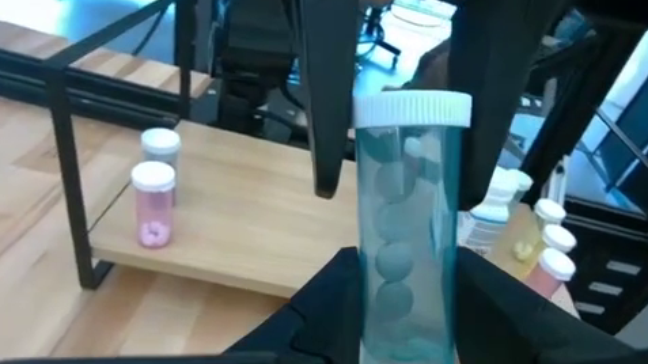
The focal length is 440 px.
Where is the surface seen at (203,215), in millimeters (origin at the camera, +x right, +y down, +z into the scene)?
(-97, 27, 368)

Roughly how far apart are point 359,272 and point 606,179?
3.140 metres

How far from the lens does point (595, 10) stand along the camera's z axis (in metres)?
0.141

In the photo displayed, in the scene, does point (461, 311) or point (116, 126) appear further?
point (116, 126)

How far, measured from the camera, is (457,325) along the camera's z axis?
0.090m

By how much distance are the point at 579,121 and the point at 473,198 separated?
1.426ft

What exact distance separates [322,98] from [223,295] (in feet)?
1.000

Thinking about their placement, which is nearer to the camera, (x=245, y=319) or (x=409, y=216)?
(x=409, y=216)

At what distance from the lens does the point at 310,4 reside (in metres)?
0.090

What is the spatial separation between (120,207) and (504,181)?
1.016ft

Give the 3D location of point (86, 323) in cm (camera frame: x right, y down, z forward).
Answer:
(-16.6, 10.0, 32.0)

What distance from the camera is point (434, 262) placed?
90 mm

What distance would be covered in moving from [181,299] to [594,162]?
3218 mm

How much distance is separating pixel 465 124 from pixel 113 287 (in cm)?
33.3

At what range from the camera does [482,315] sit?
0.075 m

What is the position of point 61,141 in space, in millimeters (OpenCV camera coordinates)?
(-150, -23, 266)

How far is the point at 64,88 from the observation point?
251 millimetres

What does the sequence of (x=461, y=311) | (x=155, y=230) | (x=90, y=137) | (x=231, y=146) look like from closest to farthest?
(x=461, y=311), (x=155, y=230), (x=231, y=146), (x=90, y=137)

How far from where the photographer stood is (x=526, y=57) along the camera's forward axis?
3.70 inches

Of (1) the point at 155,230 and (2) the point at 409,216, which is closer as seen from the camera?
(2) the point at 409,216

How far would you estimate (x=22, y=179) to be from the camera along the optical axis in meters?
0.422

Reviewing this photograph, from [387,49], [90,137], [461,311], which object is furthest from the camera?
[387,49]

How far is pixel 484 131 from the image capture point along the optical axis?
0.094 metres
